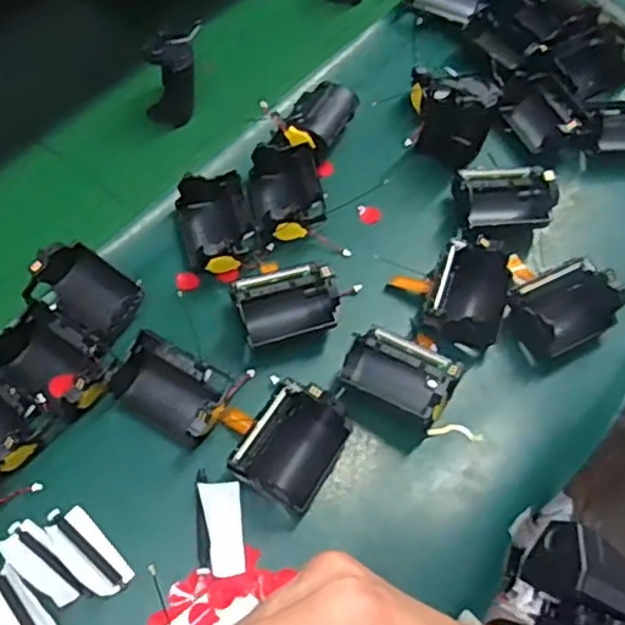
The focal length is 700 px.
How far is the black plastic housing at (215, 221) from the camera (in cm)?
52.7
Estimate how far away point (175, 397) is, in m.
0.445
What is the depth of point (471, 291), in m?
0.490
